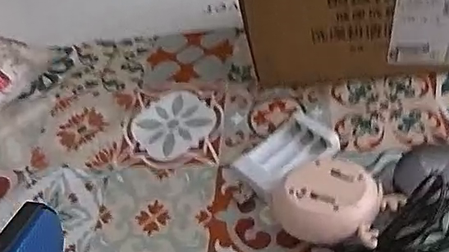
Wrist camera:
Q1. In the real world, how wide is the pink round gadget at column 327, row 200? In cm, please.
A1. 6.9 centimetres

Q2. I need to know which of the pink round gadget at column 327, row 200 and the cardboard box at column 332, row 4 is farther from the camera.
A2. The cardboard box

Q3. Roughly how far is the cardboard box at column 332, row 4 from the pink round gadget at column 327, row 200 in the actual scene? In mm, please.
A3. 158 millimetres

